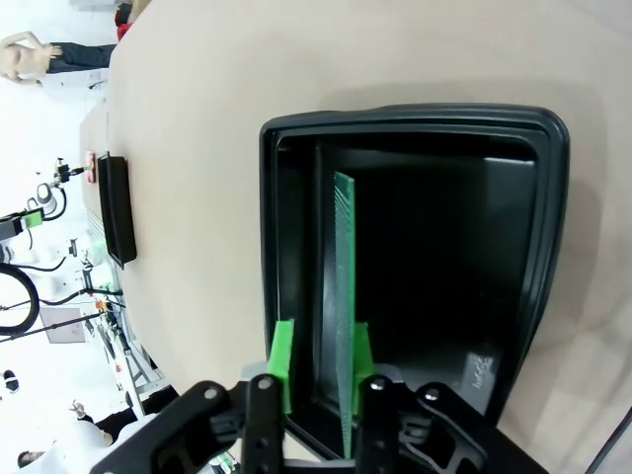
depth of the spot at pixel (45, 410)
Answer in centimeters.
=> 226
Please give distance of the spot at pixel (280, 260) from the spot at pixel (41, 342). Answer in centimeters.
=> 318
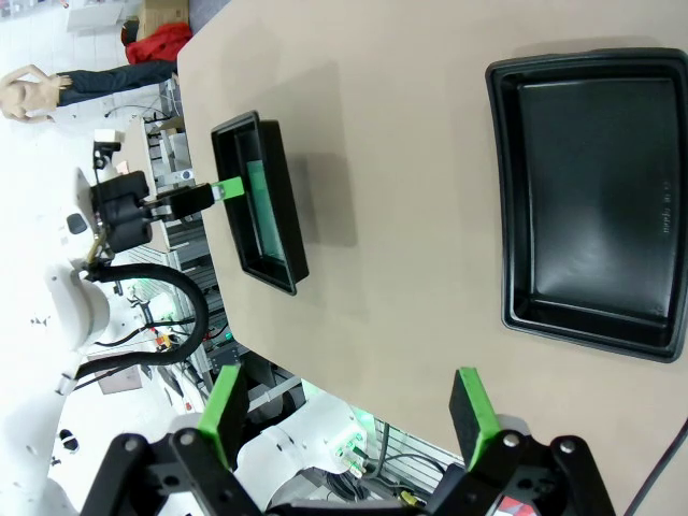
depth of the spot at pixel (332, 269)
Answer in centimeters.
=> 45
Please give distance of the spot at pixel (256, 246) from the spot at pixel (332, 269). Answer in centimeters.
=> 12
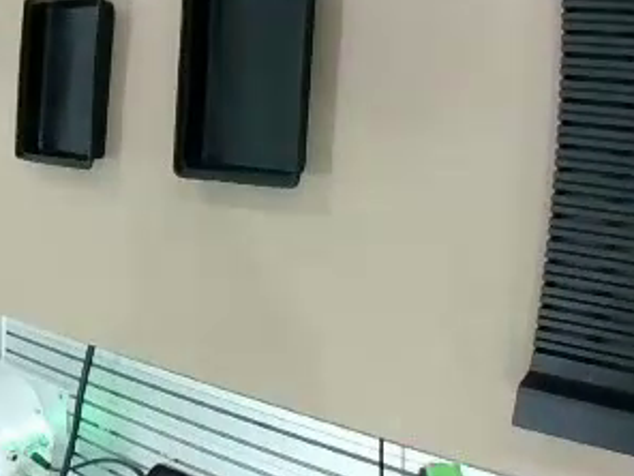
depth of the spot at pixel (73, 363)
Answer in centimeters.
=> 101
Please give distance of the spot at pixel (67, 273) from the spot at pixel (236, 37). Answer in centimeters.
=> 34
